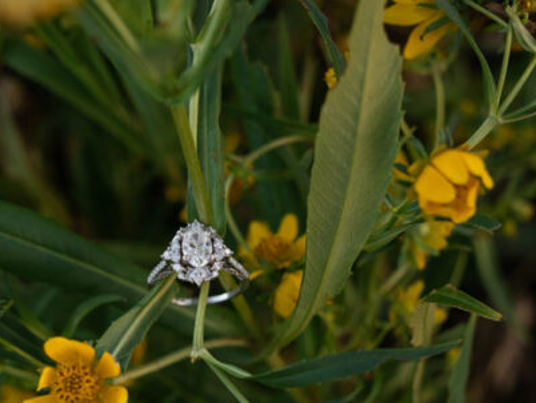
Prompt: How wide is the diamond ring near (199, 262), so I know how far to open the claw? A rough figure will do. Don't use digits.
Response: two centimetres

Prompt: Let me check the distance from the diamond ring near (199, 262) to the green leaf near (354, 142). A rough figure will do. Don't use digits.
Response: four centimetres

Prompt: Give me the range from the camera to the green leaf near (354, 142). A rough figure will do. Don't use digits.
Response: twenty-five centimetres

Prompt: What's the range from the camera to the diamond ring near (199, 262)? A rough figure will do. Don't use digits.
Response: twenty-six centimetres

